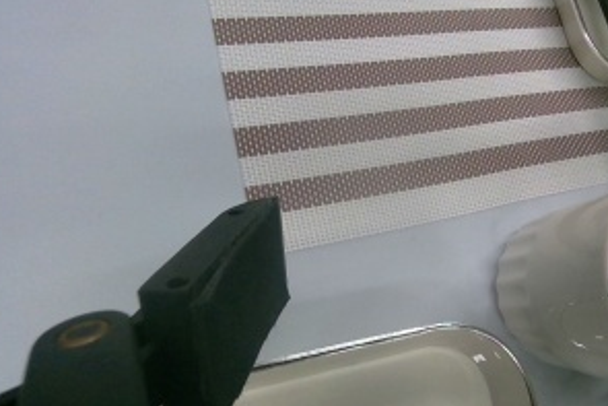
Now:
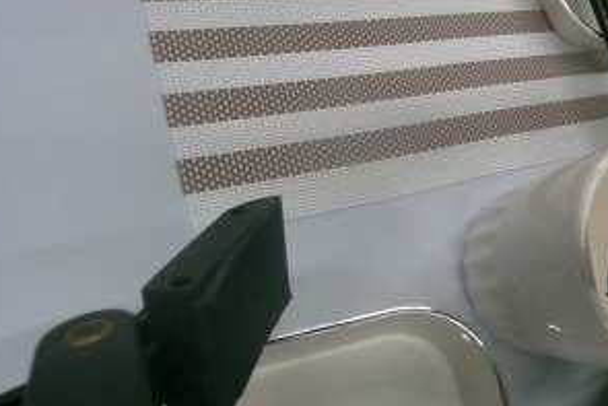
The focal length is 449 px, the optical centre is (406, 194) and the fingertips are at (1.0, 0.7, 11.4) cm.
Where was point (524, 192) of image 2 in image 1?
[553, 222]
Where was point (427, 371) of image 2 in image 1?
[461, 382]
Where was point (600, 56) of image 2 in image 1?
out of view
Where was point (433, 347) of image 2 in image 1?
[467, 359]
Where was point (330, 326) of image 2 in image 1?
[372, 341]
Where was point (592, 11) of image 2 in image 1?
out of view
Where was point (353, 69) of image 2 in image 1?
[396, 104]
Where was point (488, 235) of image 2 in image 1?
[520, 259]
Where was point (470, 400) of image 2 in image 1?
out of view
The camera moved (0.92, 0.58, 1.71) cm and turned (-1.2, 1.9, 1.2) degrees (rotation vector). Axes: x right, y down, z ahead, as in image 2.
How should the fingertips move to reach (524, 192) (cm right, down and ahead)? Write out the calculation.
In image 1: (553, 222)
Lens distortion: small
With the camera's turn undone = (553, 222) rotated by (1.2, -1.9, -1.2) degrees = (537, 209)
Parallax in y = 209 - 192 = 17 px
Pixels from centre = 209 - 194 = 15 px
Depth = (focal length * move down - pixels from centre * move ahead) / parallax = (449 * 0.58 - 15 * 1.71) / 17 = (260.42 - 25.65) / 17 = 234.77 / 17 = 13.8 cm
Right of the camera = (x - centre x) * depth / focal length = (524 - 406) * 13.8 / 449 = 3.6 cm
Down from the camera = (y - centre y) * depth / focal length = (192 - 194) * 13.8 / 449 = -0.1 cm
From the fingertips = (right, down, depth) - fingertips = (3.6, -0.1, 13.8) - (1.0, 0.7, 11.4) = (2.6, -0.8, 2.4) cm
Would the fingertips close on that exact spot? no
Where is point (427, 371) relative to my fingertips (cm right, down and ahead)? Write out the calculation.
In image 1: (461, 382)
Lens distortion: small
With the camera's turn undone = (461, 382) rotated by (1.2, -1.9, -1.2) degrees = (449, 369)
Parallax in x = 449 - 427 = 22 px
Pixels from centre = 449 - 406 = 43 px
Depth = (focal length * move right - pixels from centre * move ahead) / parallax = (449 * 0.92 - 43 * 1.71) / 22 = (413.08 - 73.53) / 22 = 339.55 / 22 = 15.4 cm
Right of the camera = (x - centre x) * depth / focal length = (427 - 406) * 15.4 / 449 = 0.7 cm
Down from the camera = (y - centre y) * depth / focal length = (371 - 194) * 15.4 / 449 = 6.1 cm
From the fingertips = (right, down, depth) - fingertips = (0.7, 6.1, 15.4) - (1.0, 0.7, 11.4) = (-0.3, 5.4, 4.0) cm
Would the fingertips close on that exact spot? no
